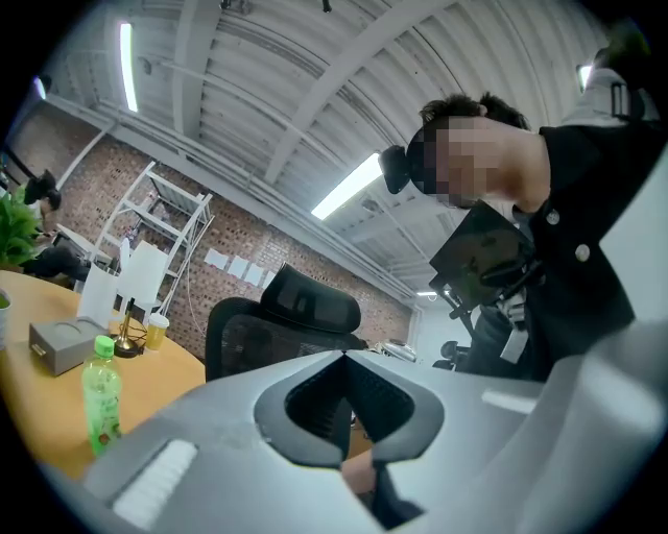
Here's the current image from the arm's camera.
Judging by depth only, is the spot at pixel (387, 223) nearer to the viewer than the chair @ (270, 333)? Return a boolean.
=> false
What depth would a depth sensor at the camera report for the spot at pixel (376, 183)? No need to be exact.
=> around 1.9 m
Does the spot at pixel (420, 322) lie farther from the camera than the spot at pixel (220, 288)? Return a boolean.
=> true
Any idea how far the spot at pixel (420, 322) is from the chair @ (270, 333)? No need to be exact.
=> around 4.4 m
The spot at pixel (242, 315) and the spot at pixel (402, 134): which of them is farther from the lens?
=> the spot at pixel (402, 134)
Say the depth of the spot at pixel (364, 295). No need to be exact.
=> around 3.5 m
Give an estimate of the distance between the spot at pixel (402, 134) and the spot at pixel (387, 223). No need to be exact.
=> around 1.2 m
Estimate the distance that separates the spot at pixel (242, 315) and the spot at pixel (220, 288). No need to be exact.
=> around 2.1 m
